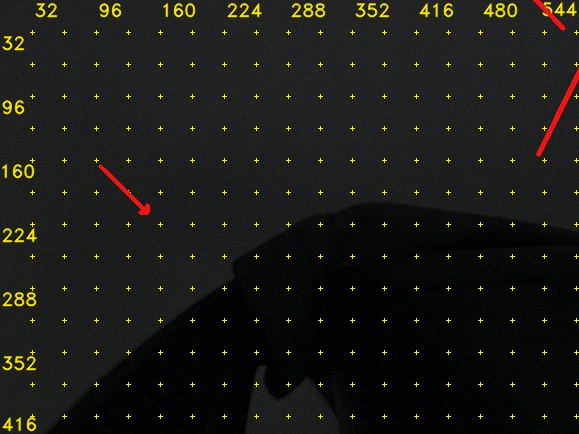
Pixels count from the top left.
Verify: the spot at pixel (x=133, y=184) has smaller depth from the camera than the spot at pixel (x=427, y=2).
no
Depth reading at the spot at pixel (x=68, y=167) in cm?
33.8 cm
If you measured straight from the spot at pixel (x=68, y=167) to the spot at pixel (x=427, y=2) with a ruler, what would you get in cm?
19.8 cm
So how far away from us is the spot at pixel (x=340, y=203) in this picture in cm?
28.3 cm
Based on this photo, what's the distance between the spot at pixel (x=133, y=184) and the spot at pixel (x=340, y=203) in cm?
10.9 cm
